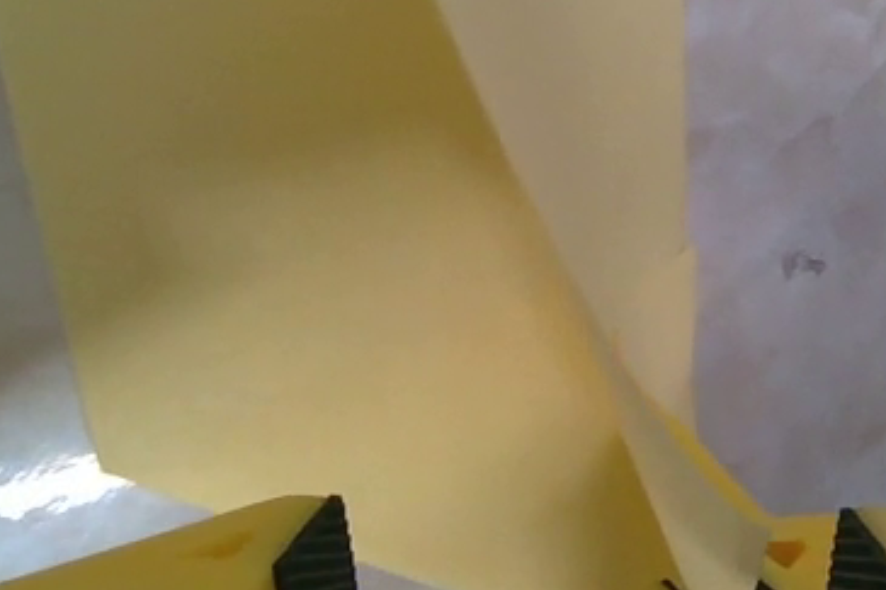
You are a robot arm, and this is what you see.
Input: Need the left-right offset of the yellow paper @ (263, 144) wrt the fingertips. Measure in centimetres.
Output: Left: 4 centimetres.
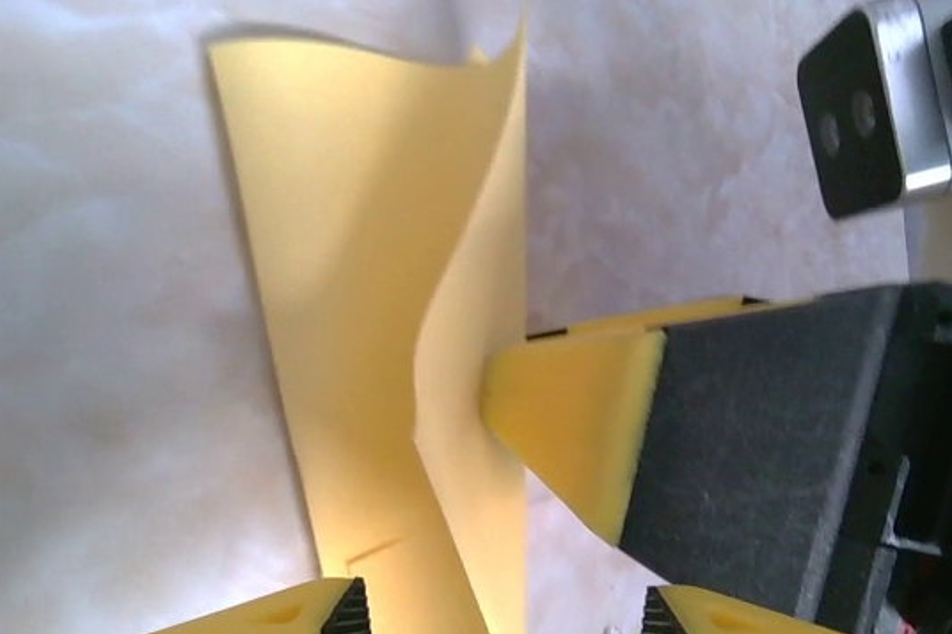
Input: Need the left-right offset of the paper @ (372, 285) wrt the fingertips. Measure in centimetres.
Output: Left: 3 centimetres.
